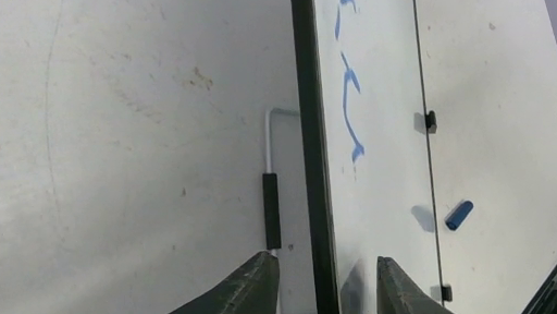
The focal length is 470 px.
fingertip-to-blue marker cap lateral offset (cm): right by 13.1
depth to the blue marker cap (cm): 48.1
